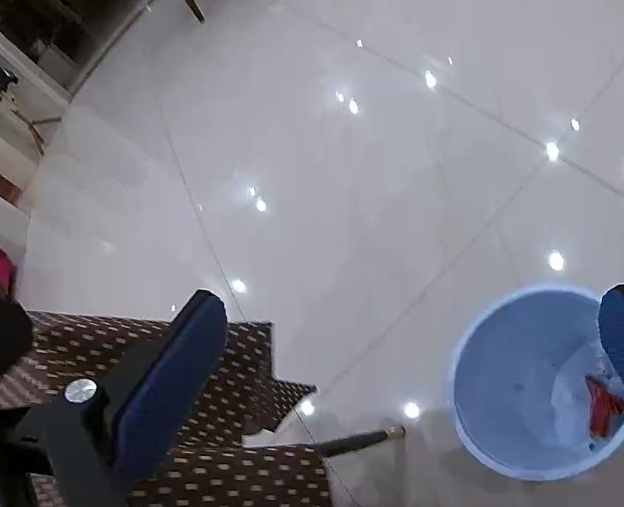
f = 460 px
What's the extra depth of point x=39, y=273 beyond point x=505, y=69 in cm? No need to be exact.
Depth difference is 154 cm.
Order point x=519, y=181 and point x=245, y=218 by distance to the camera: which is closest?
Point x=519, y=181, by the look of it.
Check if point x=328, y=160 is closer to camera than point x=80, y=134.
yes
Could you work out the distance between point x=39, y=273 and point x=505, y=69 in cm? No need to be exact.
I'd say 280 cm.
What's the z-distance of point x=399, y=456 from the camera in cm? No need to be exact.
Looks like 86 cm.
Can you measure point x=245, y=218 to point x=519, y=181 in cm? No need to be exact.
Straight line: 85 cm.
